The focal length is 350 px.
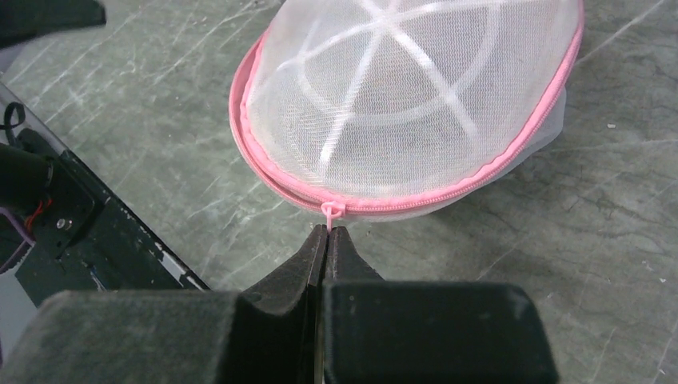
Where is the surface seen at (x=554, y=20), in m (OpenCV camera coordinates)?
(0.086, -0.070, 0.141)

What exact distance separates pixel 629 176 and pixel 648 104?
50 millimetres

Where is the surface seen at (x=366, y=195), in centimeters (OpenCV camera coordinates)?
(0.9, 0.2, 14.9)

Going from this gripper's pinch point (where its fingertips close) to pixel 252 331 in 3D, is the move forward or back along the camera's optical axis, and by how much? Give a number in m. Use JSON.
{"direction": "back", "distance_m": 0.110}

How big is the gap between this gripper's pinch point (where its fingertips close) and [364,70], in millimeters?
72

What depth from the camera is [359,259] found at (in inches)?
4.06

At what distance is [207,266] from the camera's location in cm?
28.8

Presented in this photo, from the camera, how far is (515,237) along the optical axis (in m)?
0.22

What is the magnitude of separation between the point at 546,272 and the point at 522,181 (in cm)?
5.9

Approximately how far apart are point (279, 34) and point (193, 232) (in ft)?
0.64

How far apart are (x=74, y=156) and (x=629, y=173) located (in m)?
0.52

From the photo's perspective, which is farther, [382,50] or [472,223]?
[472,223]

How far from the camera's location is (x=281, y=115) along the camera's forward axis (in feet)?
0.54

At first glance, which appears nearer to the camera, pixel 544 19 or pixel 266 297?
pixel 266 297

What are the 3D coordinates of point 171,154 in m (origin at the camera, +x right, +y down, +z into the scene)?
(-0.173, -0.036, 0.344)

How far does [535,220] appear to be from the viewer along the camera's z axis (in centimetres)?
21.8

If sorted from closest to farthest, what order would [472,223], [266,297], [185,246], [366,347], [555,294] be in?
[366,347]
[266,297]
[555,294]
[472,223]
[185,246]

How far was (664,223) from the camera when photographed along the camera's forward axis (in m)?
0.20

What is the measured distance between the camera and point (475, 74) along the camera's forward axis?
141mm

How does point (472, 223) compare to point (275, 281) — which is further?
point (472, 223)

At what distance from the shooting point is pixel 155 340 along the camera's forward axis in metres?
0.03

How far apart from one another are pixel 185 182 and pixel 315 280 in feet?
0.92

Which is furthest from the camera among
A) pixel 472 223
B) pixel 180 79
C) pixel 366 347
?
pixel 180 79

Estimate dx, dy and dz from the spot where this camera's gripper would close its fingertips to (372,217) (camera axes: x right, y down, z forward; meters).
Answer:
(0.018, -0.007, 0.003)

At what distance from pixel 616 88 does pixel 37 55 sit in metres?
0.69

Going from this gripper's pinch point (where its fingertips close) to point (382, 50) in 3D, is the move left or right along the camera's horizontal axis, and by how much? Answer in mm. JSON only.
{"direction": "right", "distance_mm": 22}

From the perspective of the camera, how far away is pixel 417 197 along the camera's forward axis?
0.15m
